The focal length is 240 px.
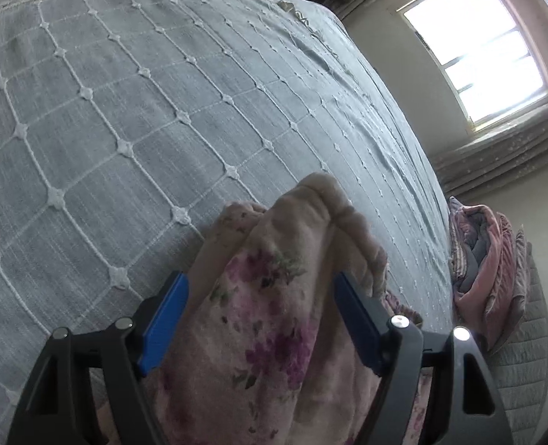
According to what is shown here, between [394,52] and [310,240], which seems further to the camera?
[394,52]

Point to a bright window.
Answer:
[475, 43]

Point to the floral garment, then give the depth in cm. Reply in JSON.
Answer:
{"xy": [269, 318], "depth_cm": 12.6}

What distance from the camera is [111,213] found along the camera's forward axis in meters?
0.143

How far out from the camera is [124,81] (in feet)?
0.545

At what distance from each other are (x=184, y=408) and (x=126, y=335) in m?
0.067

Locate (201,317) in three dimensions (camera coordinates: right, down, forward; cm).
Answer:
(-3.8, 5.1, 11.5)

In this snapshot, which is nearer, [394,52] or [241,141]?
[241,141]

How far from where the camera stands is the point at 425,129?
1927mm

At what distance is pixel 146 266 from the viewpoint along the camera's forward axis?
0.152 metres

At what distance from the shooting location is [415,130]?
6.534ft

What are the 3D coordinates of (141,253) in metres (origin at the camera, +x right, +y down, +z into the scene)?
(-0.095, 0.023, 0.152)

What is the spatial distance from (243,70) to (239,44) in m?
0.074

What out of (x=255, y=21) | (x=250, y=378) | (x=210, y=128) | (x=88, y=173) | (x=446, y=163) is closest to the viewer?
(x=250, y=378)

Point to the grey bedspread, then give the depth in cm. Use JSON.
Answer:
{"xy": [114, 105], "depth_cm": 15.7}

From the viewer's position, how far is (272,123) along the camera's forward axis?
0.290m

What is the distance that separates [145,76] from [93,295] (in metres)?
0.210

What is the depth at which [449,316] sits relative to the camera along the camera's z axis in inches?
29.02

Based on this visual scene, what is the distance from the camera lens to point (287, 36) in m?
0.436

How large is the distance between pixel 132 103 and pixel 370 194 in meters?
0.409
